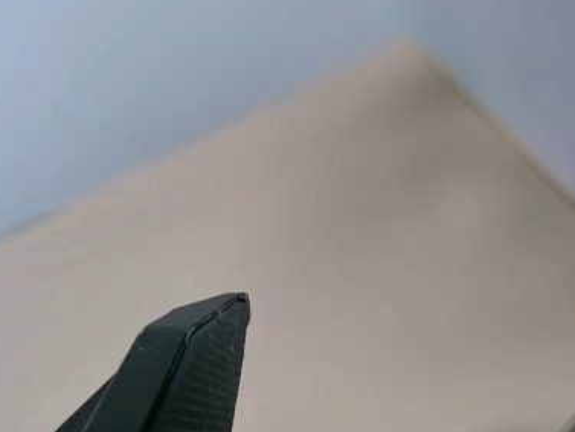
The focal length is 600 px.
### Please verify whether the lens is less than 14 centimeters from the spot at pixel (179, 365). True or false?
True.

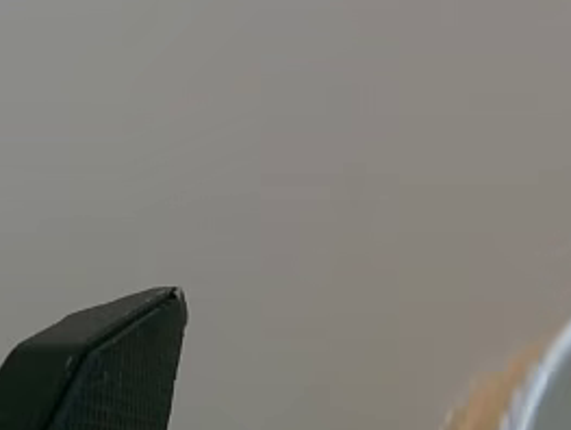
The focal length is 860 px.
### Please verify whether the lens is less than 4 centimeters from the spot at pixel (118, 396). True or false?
False.

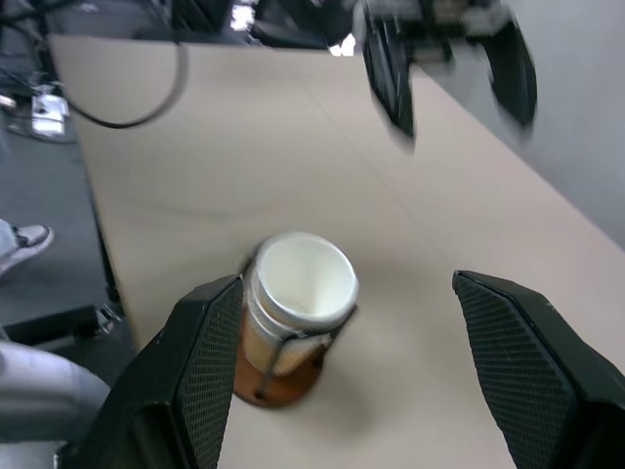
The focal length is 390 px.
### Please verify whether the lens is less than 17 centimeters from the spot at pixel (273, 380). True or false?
False.

